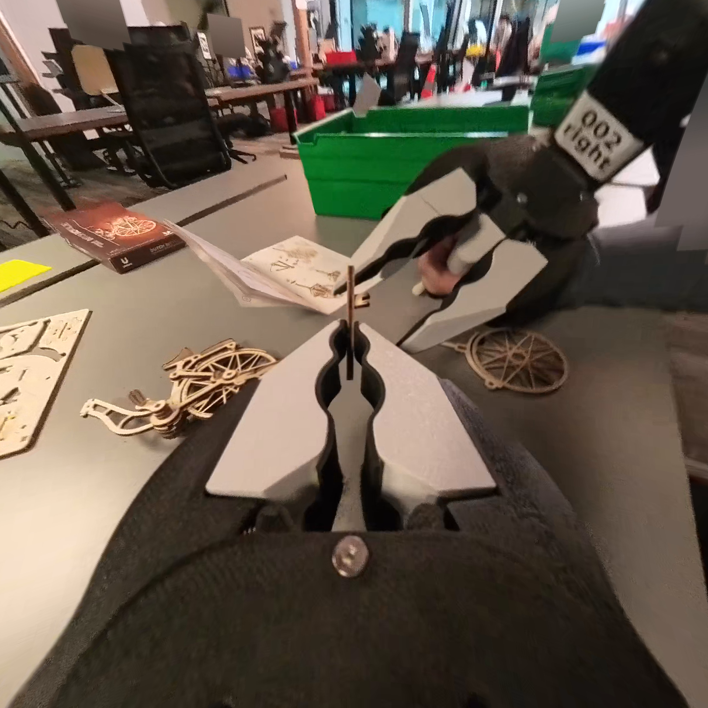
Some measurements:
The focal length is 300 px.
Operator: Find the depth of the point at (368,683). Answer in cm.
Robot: Somewhere near 4 centimeters.
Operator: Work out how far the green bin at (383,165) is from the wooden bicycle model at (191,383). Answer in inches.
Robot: Just about 13 inches.
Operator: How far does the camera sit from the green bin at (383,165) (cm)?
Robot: It's about 37 centimeters away.
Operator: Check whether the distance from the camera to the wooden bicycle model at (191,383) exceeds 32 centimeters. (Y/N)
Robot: N
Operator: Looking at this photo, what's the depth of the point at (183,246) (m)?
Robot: That's 0.40 meters.
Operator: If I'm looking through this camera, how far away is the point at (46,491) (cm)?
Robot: About 17 centimeters from the camera.
